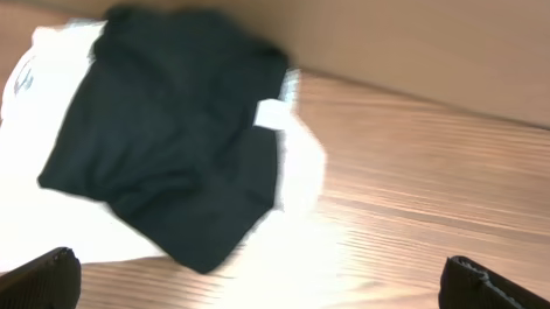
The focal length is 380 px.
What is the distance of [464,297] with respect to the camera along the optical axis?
0.290 ft

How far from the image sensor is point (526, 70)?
0.43 meters

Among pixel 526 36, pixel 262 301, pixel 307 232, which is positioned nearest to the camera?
pixel 526 36

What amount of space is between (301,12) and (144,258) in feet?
1.03

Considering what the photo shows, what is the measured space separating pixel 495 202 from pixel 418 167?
11.9cm

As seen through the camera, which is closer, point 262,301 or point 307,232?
point 262,301

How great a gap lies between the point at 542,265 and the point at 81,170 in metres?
0.57

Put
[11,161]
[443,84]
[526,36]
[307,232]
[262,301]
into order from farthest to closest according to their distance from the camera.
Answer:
[443,84]
[307,232]
[262,301]
[526,36]
[11,161]

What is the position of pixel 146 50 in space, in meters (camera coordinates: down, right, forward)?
(-0.099, -0.123, 0.354)

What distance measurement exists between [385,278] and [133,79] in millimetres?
366

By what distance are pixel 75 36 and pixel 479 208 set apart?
0.54 m

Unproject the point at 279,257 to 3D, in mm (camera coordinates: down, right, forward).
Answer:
(119, 5, 449)

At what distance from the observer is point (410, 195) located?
50.6 centimetres

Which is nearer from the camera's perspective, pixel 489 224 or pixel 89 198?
pixel 89 198

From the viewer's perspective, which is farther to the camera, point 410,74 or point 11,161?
point 410,74

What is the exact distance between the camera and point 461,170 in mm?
532

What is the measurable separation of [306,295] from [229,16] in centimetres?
32.9

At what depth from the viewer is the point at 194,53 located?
1.196 feet

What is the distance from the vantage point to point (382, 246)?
0.48 m

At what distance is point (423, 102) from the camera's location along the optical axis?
54.9 cm

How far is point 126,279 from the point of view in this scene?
1.341 ft

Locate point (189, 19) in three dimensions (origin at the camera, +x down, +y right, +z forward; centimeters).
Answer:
(-13.8, -8.7, 37.6)

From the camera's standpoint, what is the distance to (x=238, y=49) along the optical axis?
39.0cm
